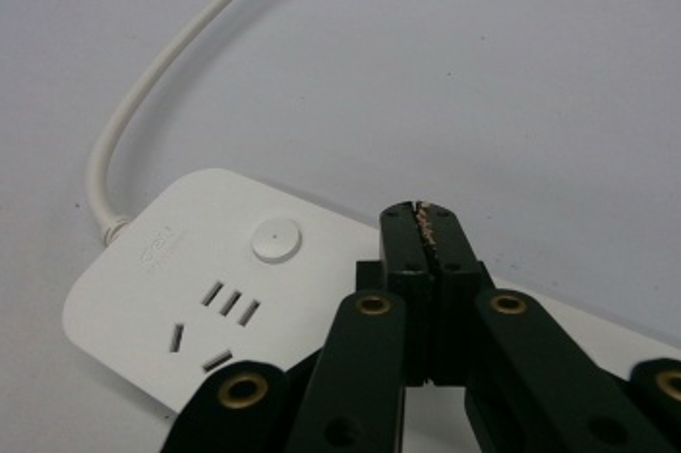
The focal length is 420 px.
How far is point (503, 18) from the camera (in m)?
0.247
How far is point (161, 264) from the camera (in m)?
0.118
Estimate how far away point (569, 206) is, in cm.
16.0
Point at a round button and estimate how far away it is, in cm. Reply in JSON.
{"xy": [275, 241], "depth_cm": 11.8}
